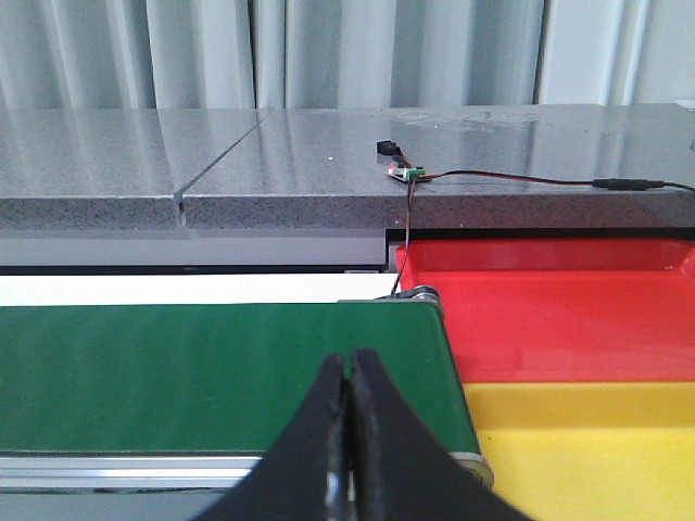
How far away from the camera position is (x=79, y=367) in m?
0.333

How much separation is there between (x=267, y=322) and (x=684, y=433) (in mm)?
292

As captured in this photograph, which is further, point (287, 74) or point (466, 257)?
point (287, 74)

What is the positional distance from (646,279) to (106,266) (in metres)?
0.599

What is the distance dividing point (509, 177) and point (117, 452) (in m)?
0.486

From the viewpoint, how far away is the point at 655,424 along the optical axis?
0.367 m

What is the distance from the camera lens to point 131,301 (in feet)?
1.866

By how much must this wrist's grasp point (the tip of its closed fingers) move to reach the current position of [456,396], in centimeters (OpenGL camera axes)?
(6.0, -5.1, -18.4)

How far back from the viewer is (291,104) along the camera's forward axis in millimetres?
1164

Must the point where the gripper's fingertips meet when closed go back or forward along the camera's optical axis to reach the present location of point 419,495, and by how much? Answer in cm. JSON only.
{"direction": "back", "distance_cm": 5.3}

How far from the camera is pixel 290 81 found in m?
1.147

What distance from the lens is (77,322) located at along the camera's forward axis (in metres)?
0.381

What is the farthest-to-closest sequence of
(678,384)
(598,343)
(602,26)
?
(602,26) > (598,343) > (678,384)

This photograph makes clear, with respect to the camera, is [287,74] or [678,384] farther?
[287,74]

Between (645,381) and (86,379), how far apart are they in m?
0.362

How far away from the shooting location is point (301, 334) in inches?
14.16

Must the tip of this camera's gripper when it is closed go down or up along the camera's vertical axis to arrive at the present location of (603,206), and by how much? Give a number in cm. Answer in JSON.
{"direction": "up", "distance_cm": 7.4}

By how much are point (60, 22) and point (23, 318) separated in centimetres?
97.1

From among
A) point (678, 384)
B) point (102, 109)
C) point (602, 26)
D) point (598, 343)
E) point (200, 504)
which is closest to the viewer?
point (200, 504)

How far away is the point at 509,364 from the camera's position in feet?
1.440

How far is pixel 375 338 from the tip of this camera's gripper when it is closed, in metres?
0.241

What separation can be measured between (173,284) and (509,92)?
88.5 centimetres

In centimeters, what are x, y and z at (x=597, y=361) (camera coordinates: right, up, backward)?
(20.7, -9.3, -43.9)

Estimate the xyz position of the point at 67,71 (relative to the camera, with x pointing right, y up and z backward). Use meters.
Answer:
(-0.599, 0.383, -1.170)

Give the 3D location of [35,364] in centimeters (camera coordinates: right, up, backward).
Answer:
(-19.4, -7.3, -33.8)

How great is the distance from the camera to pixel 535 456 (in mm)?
347

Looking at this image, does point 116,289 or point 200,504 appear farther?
point 116,289
